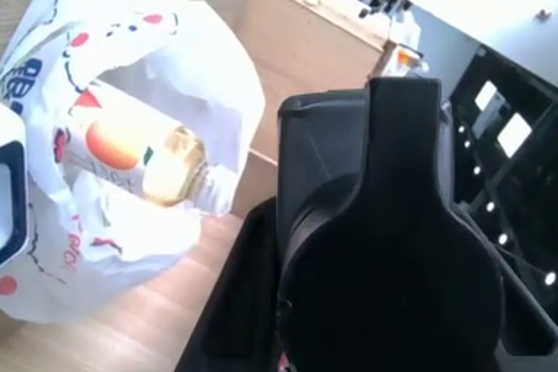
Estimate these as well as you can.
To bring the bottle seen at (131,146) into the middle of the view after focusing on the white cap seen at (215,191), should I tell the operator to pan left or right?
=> left
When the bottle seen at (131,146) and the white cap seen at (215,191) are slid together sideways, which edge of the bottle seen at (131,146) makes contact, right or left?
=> right
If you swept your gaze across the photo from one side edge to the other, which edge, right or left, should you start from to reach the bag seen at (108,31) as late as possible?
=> right
